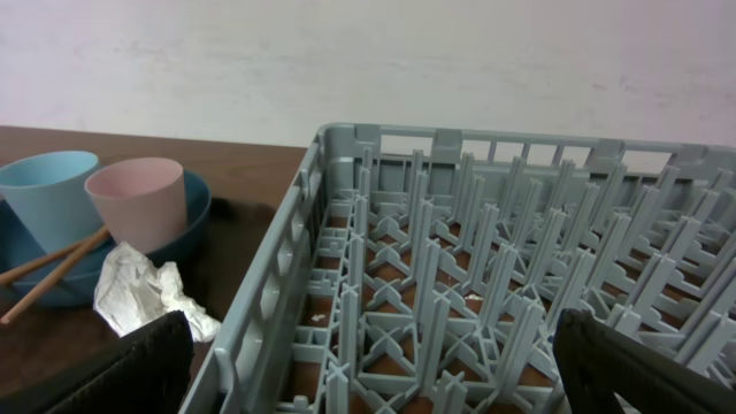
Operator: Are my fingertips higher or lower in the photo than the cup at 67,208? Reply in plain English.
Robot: The fingertips are lower in the photo.
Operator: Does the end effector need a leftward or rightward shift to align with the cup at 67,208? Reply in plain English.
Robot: Looks like left.
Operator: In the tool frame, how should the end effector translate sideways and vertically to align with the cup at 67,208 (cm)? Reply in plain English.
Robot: The in-plane displacement from the gripper axis to the cup at 67,208 amounts to 26.6 cm to the left and 6.8 cm down.
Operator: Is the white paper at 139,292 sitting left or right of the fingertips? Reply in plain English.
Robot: Left, judging by the image.
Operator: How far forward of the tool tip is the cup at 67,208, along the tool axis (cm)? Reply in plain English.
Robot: Looks like 22.4 cm.
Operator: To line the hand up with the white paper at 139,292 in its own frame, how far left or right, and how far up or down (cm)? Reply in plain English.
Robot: It's 16.7 cm to the left and 10.1 cm down.
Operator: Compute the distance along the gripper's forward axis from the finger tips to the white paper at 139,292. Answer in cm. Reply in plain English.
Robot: About 14.9 cm, forward only.
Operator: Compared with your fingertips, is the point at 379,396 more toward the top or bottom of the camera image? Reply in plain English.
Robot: The point at 379,396 is closer to the bottom edge than the fingertips.
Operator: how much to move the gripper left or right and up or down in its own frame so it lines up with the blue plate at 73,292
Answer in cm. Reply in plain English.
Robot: To line the gripper up with the blue plate at 73,292 in its own frame, it should move 22.3 cm to the left and 10.6 cm down.
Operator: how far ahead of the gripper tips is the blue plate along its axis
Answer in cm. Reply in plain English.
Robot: 15.5 cm along the approach axis.
